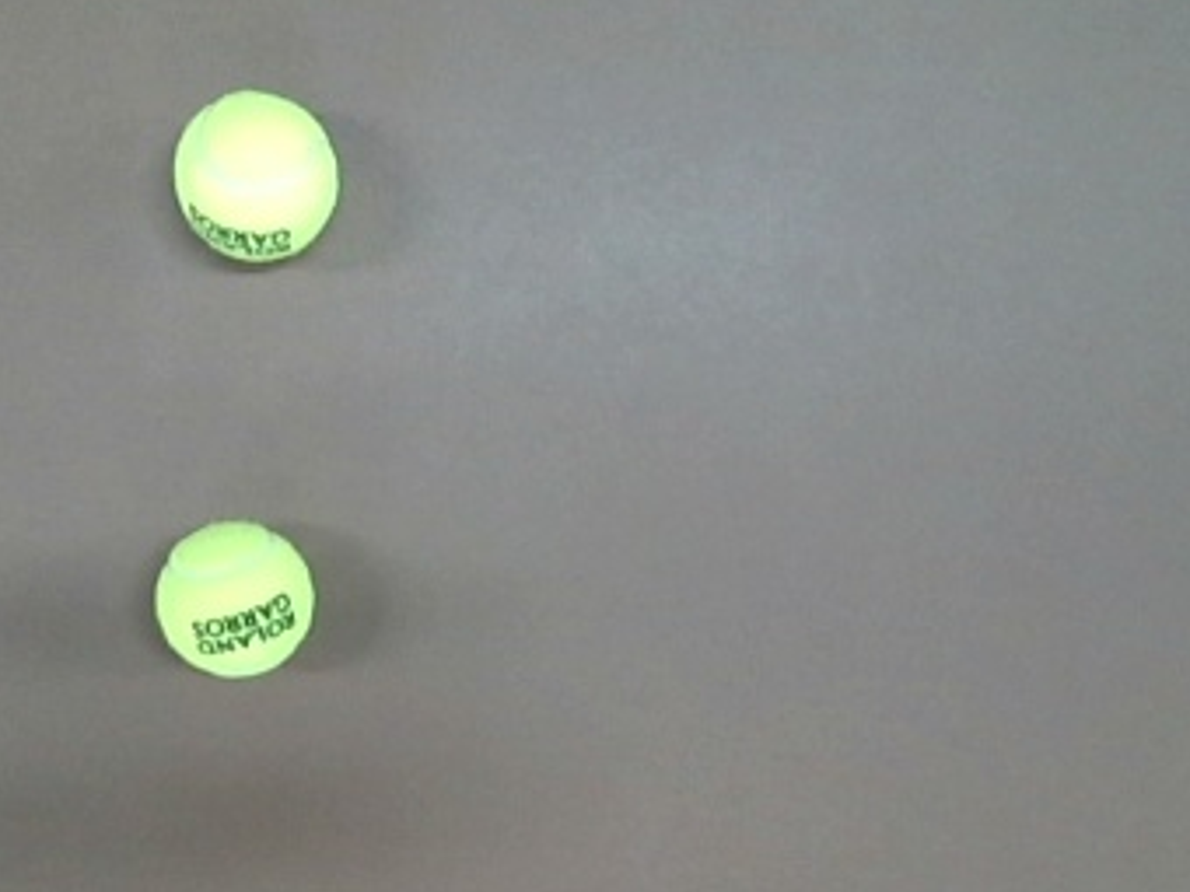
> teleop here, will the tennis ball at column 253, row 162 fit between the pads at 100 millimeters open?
yes
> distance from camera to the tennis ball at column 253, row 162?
about 53.5 centimeters
